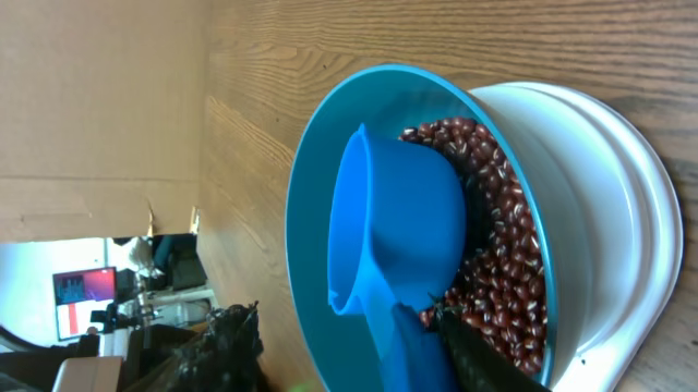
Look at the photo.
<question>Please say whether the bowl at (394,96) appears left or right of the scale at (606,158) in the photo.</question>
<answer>left</answer>
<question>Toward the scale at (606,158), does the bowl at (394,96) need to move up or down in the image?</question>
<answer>down</answer>
